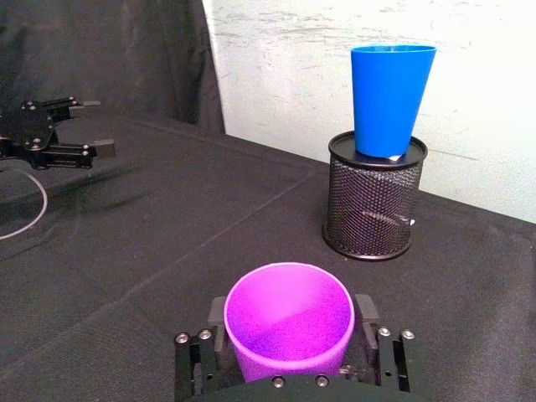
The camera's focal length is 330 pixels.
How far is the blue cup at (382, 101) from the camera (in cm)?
24.6
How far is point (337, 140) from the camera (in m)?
0.317
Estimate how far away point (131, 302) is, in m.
0.276
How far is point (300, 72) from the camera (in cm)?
80.0
